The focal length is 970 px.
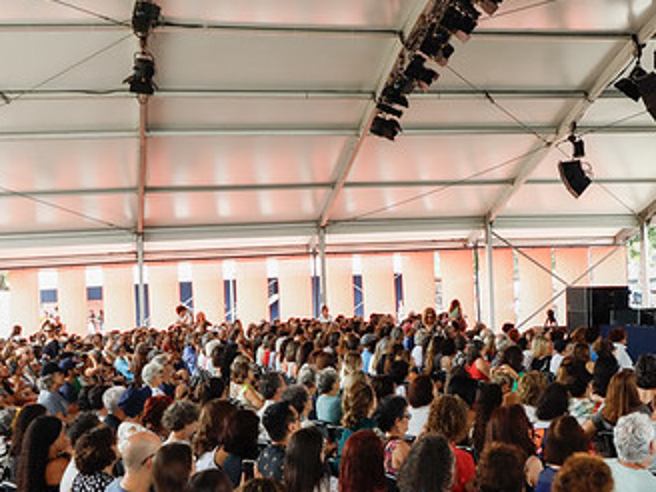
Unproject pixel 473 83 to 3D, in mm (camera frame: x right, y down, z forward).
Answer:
(2303, -2568, 15296)

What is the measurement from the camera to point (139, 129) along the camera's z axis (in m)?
15.5

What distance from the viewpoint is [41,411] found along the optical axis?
19.0 ft

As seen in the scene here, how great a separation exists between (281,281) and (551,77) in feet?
32.7

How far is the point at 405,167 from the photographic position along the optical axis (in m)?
17.8

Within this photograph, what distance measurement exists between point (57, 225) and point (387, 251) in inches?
280

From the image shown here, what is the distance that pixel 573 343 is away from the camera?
31.9 feet

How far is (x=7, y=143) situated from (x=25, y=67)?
7.01 feet

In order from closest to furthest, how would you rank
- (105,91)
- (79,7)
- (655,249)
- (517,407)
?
(517,407) < (79,7) < (105,91) < (655,249)

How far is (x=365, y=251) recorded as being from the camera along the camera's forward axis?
21.9 metres

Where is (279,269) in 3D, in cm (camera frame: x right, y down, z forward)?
(-114, 56, 2344)

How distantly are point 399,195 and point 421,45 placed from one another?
6.50m

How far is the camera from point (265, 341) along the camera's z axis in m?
14.2

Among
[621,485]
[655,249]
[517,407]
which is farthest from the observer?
[655,249]

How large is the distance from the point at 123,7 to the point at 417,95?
4907 mm

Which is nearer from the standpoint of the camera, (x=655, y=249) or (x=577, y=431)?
(x=577, y=431)

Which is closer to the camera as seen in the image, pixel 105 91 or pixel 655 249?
pixel 105 91

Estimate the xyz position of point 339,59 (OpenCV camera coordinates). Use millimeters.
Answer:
(183, -2733, 14365)

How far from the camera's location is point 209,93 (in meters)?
14.8

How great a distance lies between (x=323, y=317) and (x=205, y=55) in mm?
6840

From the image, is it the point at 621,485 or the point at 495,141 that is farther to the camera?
the point at 495,141

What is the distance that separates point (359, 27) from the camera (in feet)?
44.3

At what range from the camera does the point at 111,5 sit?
41.4 ft
